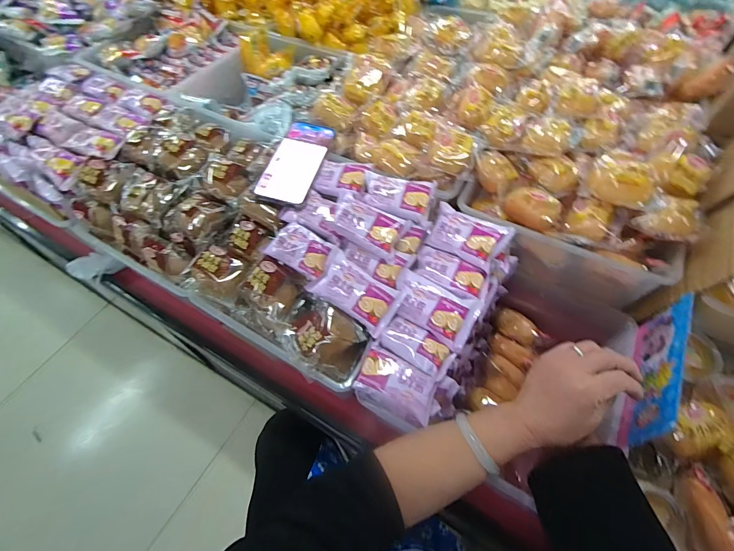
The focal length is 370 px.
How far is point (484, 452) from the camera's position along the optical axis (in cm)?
38.2

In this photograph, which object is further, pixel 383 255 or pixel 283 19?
pixel 283 19

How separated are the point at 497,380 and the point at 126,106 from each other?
833 mm

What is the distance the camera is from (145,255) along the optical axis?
558mm

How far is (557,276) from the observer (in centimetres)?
54.8

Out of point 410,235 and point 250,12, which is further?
point 250,12

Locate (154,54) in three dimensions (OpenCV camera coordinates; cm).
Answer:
(-48.9, -50.8, 84.1)

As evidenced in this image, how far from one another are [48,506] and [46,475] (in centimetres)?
10.5

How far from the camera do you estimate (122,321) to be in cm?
145.5

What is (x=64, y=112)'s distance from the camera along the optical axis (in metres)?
0.704

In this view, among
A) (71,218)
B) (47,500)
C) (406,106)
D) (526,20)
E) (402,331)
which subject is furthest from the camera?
(47,500)

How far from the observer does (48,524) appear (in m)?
1.264

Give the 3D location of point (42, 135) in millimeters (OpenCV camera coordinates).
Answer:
(-621, -267, 699)

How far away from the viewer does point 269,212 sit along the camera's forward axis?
21.18 inches

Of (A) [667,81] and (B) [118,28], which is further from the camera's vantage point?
(B) [118,28]

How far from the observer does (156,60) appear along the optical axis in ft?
2.772

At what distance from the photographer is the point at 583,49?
2.344ft

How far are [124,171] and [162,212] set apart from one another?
120 millimetres

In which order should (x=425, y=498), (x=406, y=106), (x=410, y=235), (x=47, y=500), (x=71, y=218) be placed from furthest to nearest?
(x=47, y=500), (x=71, y=218), (x=406, y=106), (x=410, y=235), (x=425, y=498)

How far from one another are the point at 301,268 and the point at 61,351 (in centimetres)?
131.0

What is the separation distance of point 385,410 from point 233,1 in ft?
3.167

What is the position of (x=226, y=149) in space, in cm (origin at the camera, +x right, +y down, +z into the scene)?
(-24.5, -22.0, 63.8)

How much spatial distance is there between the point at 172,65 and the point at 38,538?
62.32 inches
